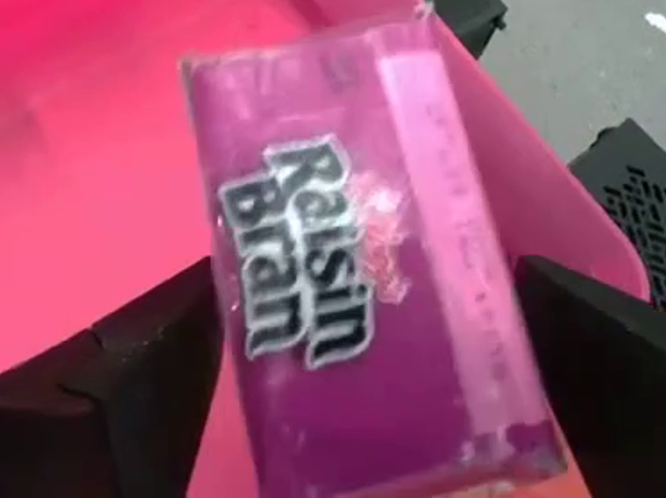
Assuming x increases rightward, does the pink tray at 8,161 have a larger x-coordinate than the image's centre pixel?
no

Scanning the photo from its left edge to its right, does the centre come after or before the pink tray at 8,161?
after

